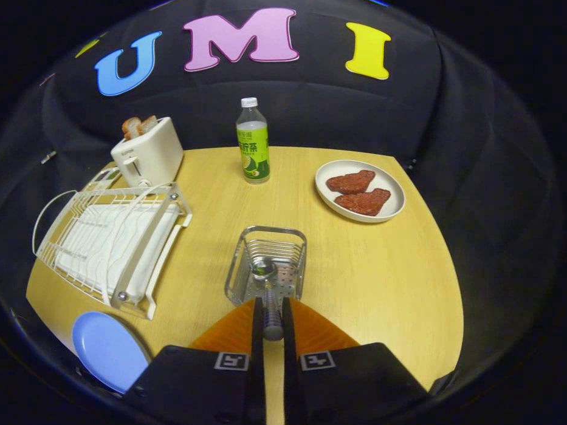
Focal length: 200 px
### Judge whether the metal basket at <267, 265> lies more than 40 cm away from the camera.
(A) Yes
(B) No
(B)

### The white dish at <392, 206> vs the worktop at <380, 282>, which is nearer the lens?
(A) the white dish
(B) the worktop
(B)

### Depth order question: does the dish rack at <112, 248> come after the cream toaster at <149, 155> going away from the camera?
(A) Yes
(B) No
(B)

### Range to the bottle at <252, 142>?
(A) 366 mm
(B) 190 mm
(A)

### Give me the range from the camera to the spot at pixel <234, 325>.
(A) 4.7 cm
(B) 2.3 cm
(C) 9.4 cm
(C)

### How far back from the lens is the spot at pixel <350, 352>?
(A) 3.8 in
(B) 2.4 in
(B)

